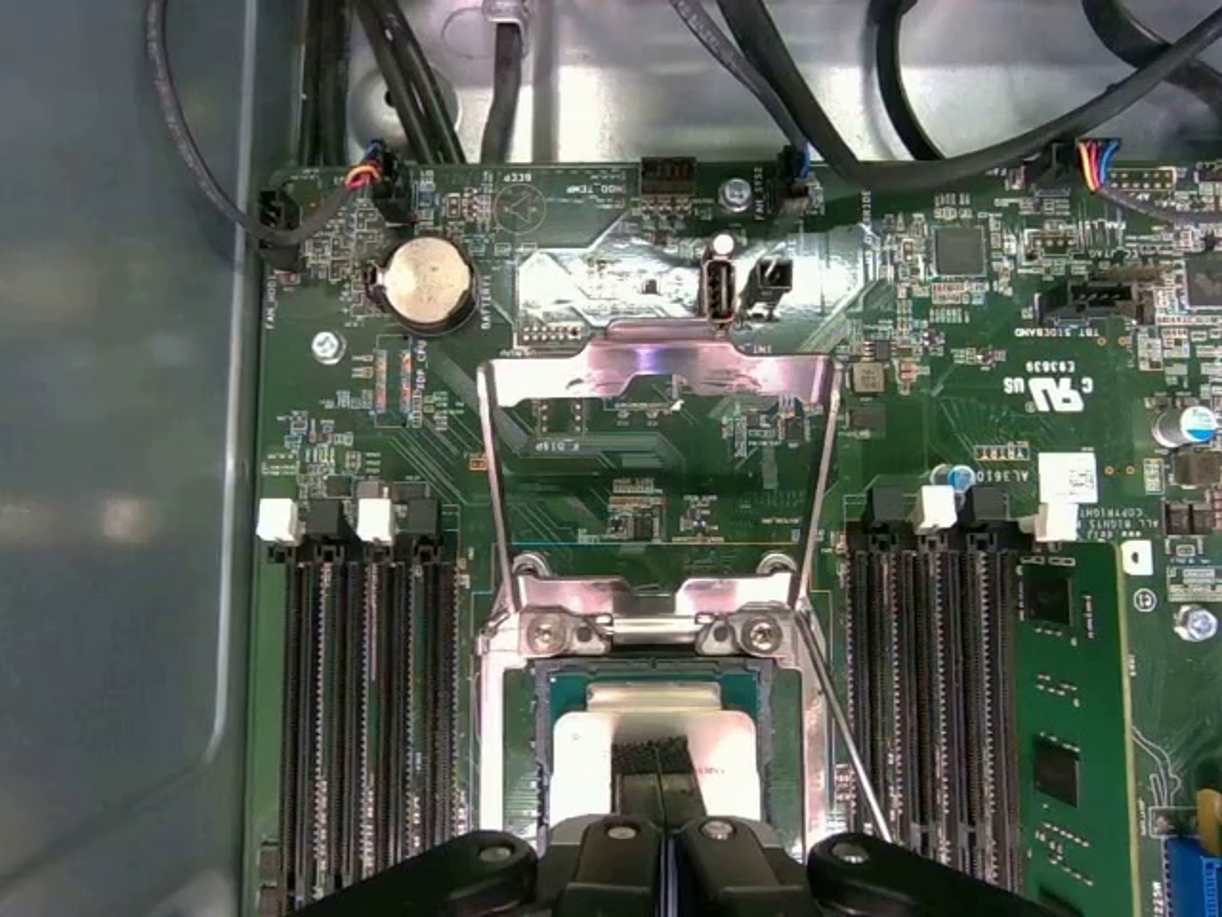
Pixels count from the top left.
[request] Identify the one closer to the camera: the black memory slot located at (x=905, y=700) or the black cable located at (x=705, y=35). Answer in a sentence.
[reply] In the depth comparison of the black memory slot located at (x=905, y=700) and the black cable located at (x=705, y=35), the closer one is the black cable.
